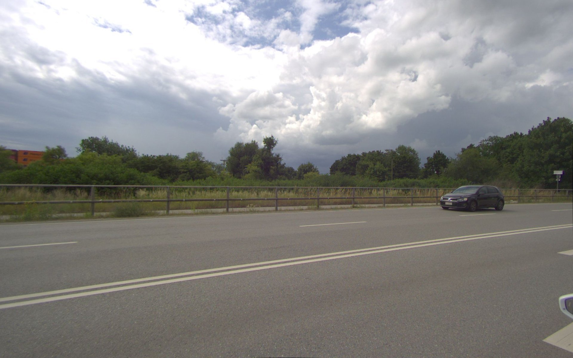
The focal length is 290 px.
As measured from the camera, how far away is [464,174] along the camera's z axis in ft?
129

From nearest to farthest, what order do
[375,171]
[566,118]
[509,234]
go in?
[509,234] → [566,118] → [375,171]

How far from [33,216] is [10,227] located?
2.51m

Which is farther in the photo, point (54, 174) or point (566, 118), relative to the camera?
point (566, 118)

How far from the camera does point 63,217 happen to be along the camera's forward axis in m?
9.99

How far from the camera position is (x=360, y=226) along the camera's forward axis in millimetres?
9308

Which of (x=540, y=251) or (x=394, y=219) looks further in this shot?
(x=394, y=219)

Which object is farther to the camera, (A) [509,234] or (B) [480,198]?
(B) [480,198]

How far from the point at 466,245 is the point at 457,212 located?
8.33 metres

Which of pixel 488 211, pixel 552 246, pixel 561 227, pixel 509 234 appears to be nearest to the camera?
pixel 552 246

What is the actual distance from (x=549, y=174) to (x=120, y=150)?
60000mm

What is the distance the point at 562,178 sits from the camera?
38.4 meters

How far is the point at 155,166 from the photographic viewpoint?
115 ft

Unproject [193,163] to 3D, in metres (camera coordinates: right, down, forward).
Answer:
(-12.31, -2.21, 38.12)

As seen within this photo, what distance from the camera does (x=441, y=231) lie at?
888 centimetres

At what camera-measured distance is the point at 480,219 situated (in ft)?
38.9

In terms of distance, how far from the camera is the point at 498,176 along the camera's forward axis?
123 feet

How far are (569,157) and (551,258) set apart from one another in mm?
42045

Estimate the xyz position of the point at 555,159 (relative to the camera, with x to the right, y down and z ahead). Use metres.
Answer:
(34.76, -2.77, 38.28)

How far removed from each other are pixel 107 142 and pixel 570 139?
63.2 meters

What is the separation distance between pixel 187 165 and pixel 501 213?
32.4m

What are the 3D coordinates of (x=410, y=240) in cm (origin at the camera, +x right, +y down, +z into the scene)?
(304, 143, 733)

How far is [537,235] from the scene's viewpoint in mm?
8518
